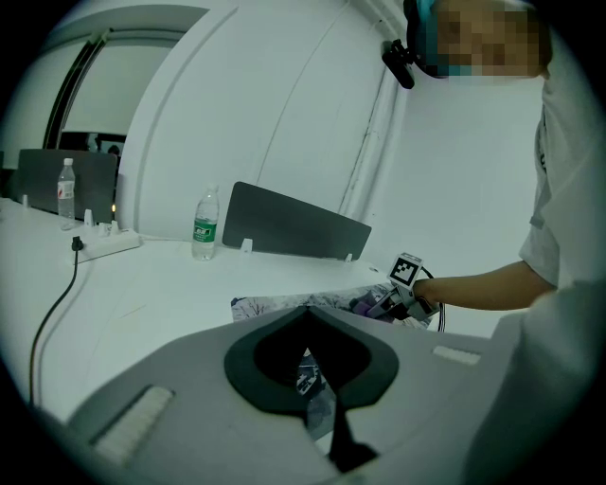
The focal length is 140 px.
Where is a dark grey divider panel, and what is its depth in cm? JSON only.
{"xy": [298, 223], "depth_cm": 59.9}
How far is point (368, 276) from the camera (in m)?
0.739
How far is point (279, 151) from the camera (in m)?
0.563
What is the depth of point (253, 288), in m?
0.355
